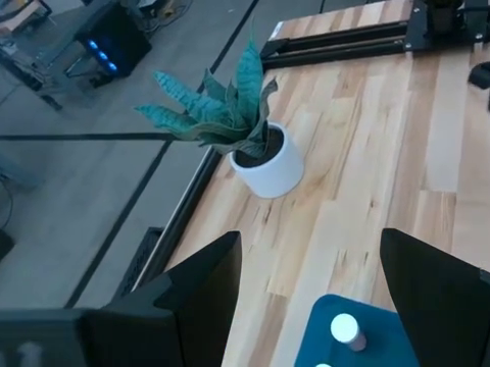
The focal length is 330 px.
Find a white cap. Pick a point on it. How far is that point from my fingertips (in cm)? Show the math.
Where the fingertips would meet: at (309, 244), depth ≈ 11.0 cm
White cap: at (344, 327), depth ≈ 31.7 cm
Ahead = object depth − fingertip depth = 31.7 − 11.0 = 20.7 cm
Right of the fingertips ≈ 5.3 cm
Down from the fingertips ≈ 11.7 cm
Total distance = √(ahead² + right² + down²) = √(20.7² + 5.3² + 11.7²) = 24.4 cm
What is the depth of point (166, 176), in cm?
210.1
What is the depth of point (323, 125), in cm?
57.7
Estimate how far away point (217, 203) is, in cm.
56.7
